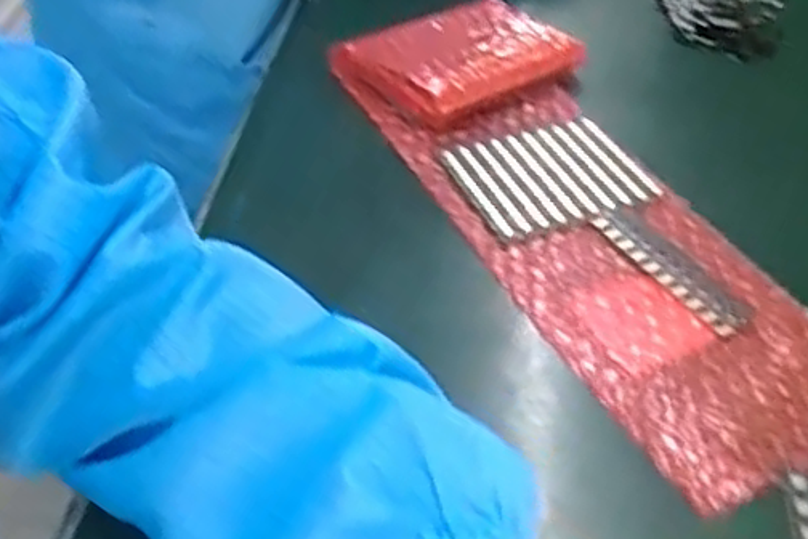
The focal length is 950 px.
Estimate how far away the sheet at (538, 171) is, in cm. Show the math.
Opposite edges: (440, 154), (662, 193)
True size ≈ 12.6 cm
Apparent size = √((662 - 440)² + (193 - 154)²) = 225 px
Depth = focal length × true size / apparent size = 950 × 12.6 / 225 = 53.2 cm
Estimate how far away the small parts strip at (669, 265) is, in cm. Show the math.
Opposite edges: (604, 212), (743, 328)
True size ≈ 9.0 cm
Apparent size = √((743 - 604)² + (328 - 212)²) = 181 px
Depth = focal length × true size / apparent size = 950 × 9.0 / 181 = 47.2 cm
